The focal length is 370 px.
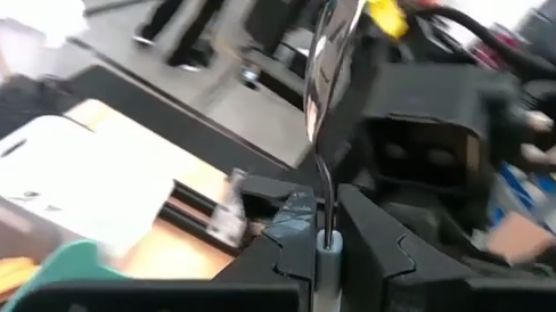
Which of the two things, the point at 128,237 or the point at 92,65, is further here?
the point at 92,65

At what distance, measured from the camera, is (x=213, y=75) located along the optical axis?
2.970 meters

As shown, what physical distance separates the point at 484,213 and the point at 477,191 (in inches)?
0.46

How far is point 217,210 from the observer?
0.625 metres

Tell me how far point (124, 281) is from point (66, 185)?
0.533 m

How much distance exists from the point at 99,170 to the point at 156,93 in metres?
1.997

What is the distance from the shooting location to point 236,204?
655 mm

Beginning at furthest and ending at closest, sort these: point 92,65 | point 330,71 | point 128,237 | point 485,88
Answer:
point 92,65 → point 128,237 → point 485,88 → point 330,71

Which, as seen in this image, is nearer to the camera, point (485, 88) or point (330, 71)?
point (330, 71)

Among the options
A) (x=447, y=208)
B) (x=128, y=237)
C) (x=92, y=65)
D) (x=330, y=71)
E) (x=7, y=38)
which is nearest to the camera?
(x=330, y=71)

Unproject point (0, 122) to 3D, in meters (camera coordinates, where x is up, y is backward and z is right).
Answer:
(0.081, -0.885, -0.668)

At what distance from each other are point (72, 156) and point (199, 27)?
2290 millimetres

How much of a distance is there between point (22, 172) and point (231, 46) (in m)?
3.345

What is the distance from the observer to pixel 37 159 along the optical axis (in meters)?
0.484

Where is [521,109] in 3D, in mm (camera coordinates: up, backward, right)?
(17, -136, 91)

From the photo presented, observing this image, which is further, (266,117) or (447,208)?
(266,117)

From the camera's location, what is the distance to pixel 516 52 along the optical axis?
0.182 meters

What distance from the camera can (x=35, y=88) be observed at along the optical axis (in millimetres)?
1026

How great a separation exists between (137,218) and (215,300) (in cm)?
46.6

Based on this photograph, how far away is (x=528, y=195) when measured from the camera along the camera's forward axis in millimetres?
2282

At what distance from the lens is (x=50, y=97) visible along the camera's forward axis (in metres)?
1.029

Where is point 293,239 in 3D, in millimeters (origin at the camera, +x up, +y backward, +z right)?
(-16, -72, 3)

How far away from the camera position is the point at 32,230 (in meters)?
0.401
